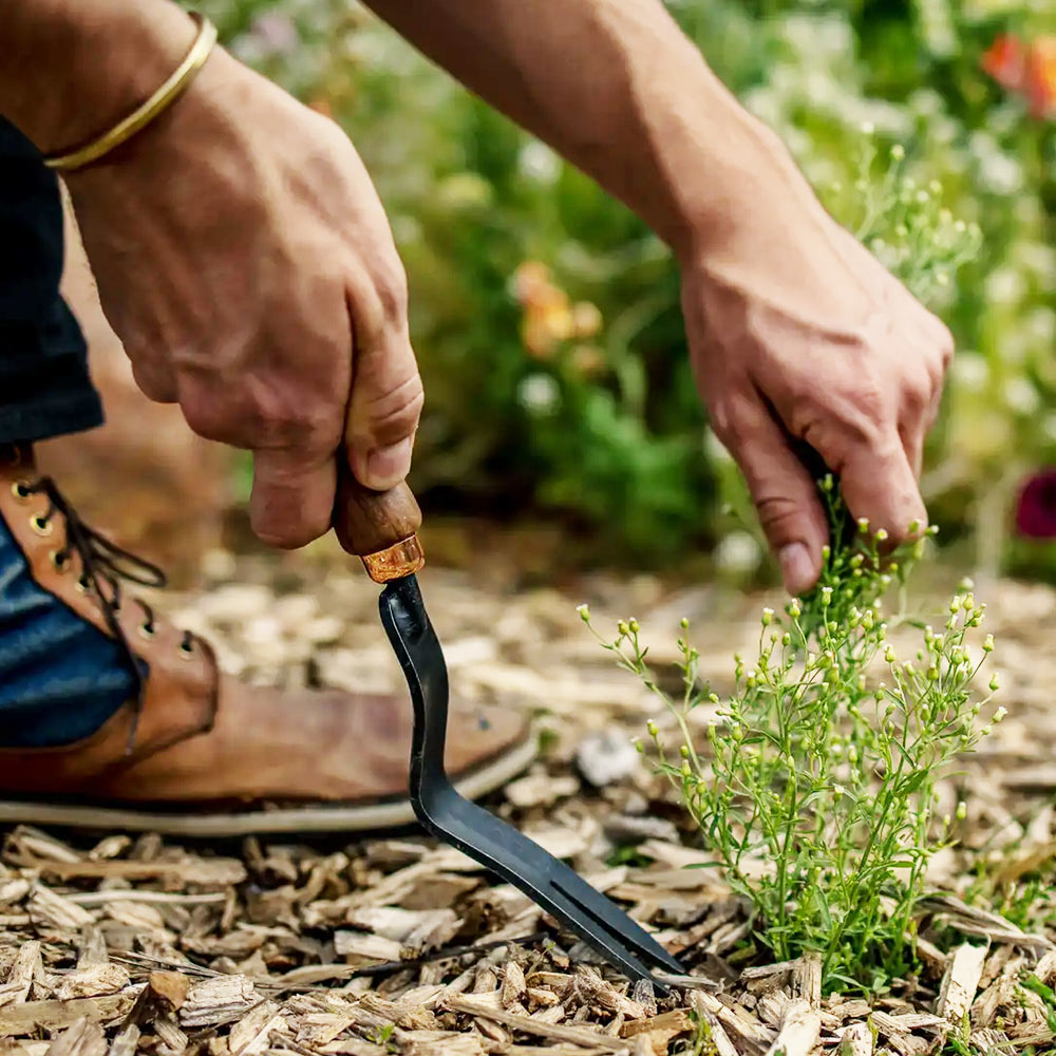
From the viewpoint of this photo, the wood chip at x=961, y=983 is 55 cm away.
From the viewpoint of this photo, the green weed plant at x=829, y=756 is 53 cm away.
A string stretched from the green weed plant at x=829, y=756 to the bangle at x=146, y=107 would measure 26 cm.
